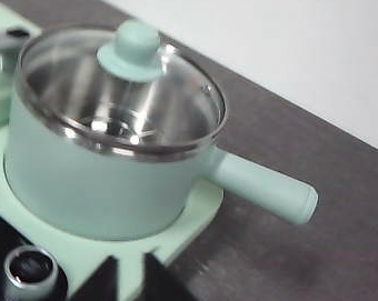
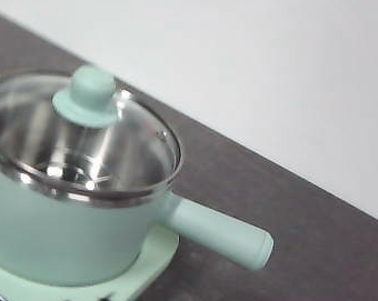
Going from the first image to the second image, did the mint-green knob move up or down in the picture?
Down.
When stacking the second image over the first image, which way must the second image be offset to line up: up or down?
Up.
